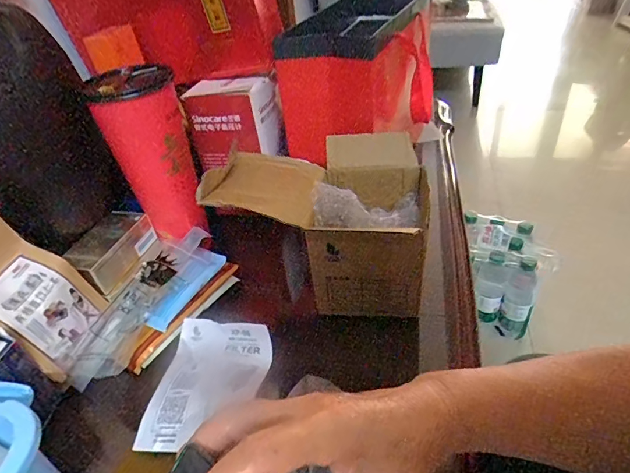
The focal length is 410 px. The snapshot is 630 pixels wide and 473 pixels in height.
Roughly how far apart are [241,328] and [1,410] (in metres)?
0.204

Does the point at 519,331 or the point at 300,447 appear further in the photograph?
the point at 519,331

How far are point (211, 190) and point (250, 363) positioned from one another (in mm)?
176

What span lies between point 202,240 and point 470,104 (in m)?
2.037

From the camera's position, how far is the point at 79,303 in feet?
1.425

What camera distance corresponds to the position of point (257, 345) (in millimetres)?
424

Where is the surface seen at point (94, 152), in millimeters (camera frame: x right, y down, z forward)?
(-257, -97, 480)

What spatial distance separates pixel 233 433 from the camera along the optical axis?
0.224m

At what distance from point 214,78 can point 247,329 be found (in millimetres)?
359

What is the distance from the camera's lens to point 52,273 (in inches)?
16.49

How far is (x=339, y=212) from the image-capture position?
1.278 ft

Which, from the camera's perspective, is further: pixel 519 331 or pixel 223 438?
pixel 519 331

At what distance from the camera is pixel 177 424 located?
0.367 meters

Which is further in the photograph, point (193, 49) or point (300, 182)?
point (193, 49)

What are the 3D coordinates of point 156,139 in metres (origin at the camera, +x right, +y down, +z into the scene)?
(-0.174, -0.107, 0.454)

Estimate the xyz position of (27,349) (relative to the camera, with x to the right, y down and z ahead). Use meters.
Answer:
(-0.266, 0.105, 0.382)

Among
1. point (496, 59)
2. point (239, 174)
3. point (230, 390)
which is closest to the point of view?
point (230, 390)

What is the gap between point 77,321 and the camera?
429mm

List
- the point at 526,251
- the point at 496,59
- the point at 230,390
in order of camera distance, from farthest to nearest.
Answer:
the point at 496,59 → the point at 526,251 → the point at 230,390

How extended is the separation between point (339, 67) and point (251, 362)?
356mm

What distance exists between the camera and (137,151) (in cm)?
46.4

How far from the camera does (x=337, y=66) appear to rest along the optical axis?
50.1 cm
